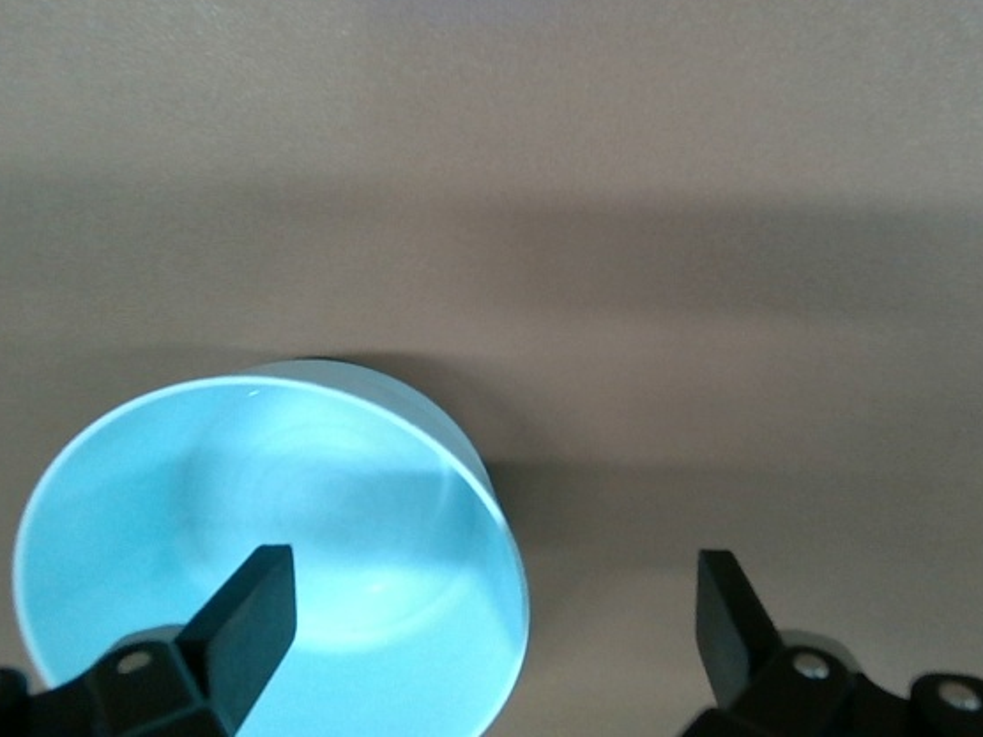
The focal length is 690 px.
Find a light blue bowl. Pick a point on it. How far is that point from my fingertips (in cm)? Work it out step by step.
Where the fingertips would meet: pixel (502, 564), depth ~ 16.4 cm
Light blue bowl: pixel (317, 455), depth ~ 19.6 cm
Ahead = object depth - fingertip depth = 19.6 - 16.4 = 3.2 cm
Right of the fingertips ~ -5.5 cm
Down from the fingertips ~ -2.0 cm
Total distance = sqrt(ahead**2 + right**2 + down**2) = sqrt(3.2**2 + (-5.5)**2 + (-2.0)**2) = 6.7 cm
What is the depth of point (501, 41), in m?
0.172
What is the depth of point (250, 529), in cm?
20.1
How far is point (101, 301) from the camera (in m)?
0.186
